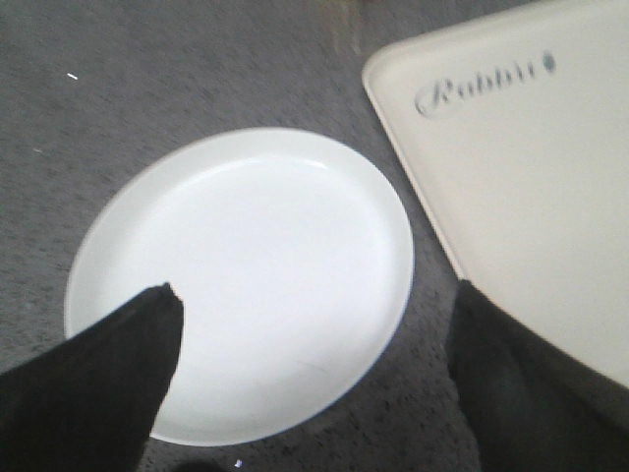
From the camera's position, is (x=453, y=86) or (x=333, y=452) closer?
(x=333, y=452)

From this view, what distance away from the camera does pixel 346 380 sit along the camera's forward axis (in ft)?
0.718

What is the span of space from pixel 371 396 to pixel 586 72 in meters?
0.251

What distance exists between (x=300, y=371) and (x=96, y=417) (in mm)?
164

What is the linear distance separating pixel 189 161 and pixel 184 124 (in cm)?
5.5

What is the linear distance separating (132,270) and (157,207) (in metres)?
0.043

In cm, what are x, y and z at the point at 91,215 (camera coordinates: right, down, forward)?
(-14.8, 0.1, 32.1)

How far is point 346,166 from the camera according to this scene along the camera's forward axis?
291 mm

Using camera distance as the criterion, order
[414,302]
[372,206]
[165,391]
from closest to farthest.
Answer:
[165,391], [414,302], [372,206]

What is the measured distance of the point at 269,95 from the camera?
0.359 metres

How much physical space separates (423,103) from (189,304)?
19.8 centimetres

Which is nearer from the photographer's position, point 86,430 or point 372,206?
point 86,430

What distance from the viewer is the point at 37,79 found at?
413mm

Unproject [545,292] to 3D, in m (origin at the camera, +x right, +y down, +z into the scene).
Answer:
(0.114, 0.039, 0.240)

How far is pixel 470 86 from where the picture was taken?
327mm

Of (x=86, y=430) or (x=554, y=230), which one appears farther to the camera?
(x=554, y=230)

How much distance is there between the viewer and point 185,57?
400 millimetres

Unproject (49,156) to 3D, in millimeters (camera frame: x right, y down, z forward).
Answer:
(-194, -42, 355)

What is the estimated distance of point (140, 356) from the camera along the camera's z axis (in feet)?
0.311

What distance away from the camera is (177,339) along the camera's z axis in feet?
0.363

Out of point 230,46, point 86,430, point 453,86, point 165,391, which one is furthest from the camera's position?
point 230,46

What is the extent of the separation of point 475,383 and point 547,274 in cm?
17.0

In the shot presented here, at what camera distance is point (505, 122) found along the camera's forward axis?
0.303 meters
